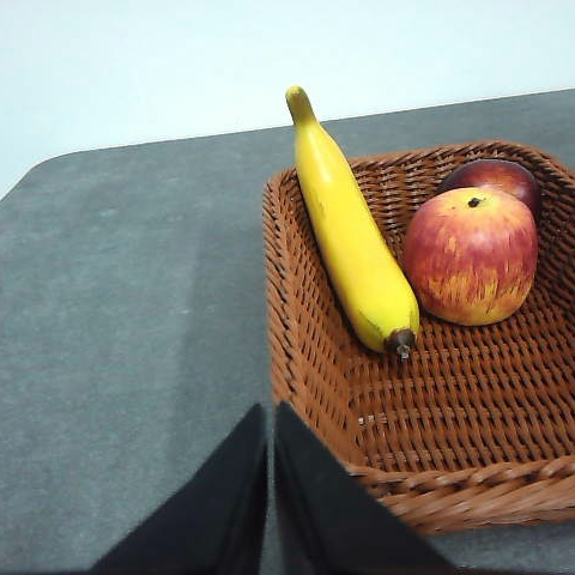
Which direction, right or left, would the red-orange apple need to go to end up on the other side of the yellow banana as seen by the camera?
left
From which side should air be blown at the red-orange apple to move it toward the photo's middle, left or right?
right
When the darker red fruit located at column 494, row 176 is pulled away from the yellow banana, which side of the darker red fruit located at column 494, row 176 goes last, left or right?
left
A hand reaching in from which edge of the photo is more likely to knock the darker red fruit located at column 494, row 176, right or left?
right
